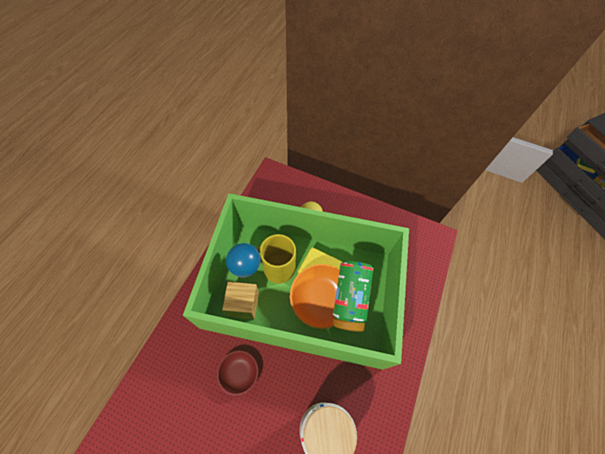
Query: For this image, determine the depth of the cube located at (240, 300). [meters]
Result: roughly 0.643 meters
Query: How much greater is the camera distance to the mug located at (277, 255) than to the bowl located at (237, 373), in meters?
Result: roughly 0.115 meters
Query: Is the jar located at (327, 430) less than 0.7 meters away from where the picture was taken?
Result: yep
